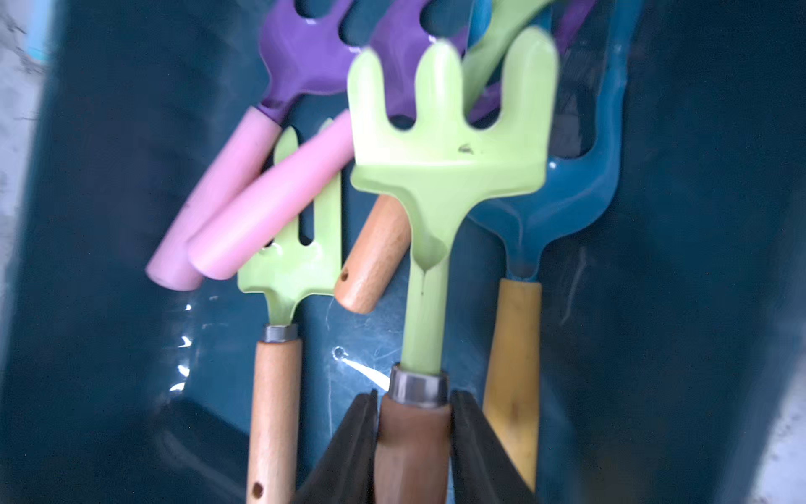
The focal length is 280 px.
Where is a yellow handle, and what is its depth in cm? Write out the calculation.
Position in the image: (510, 408)
Opposite edges: (486, 383), (538, 385)
Size in pixels = √((538 - 486)² + (385 - 383)²) = 52 px
True size ≈ 2.0 cm
Depth = focal length × true size / size in pixels = 280 × 2.0 / 52 = 10.8 cm
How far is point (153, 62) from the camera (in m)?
0.130
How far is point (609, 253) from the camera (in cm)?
12.3
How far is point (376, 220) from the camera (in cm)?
13.4
